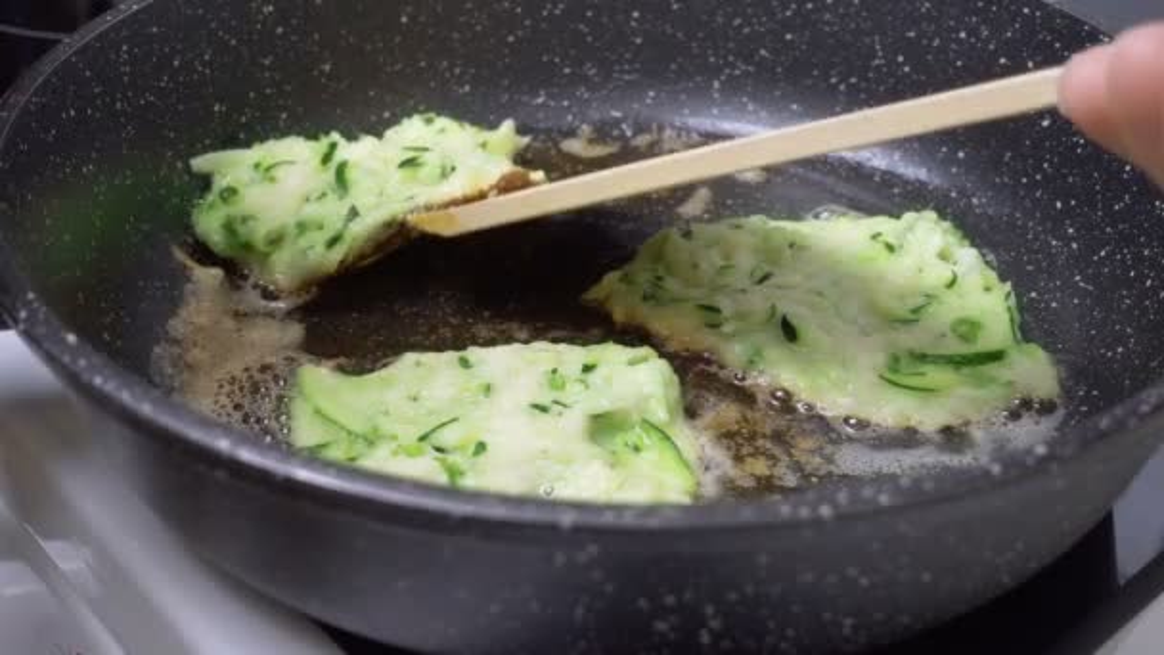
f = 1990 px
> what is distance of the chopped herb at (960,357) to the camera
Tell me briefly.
48.2 centimetres.
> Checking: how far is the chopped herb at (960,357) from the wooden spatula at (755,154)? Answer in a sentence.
The distance is about 7.6 centimetres.
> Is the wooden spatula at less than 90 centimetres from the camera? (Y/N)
Y
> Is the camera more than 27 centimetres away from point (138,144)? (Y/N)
Y
